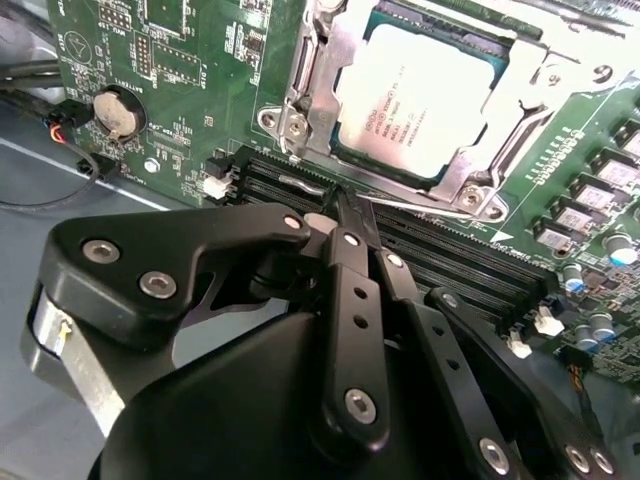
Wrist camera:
The segment joining the round coin battery at (x=112, y=112) and the green motherboard at (x=189, y=60) has a length of 0.046 meters.
Seen from the camera, the spot at pixel (x=373, y=66) lies at a depth of 0.125 meters.
In this image, the depth of the green motherboard at (x=189, y=60) is roughly 0.150 meters.
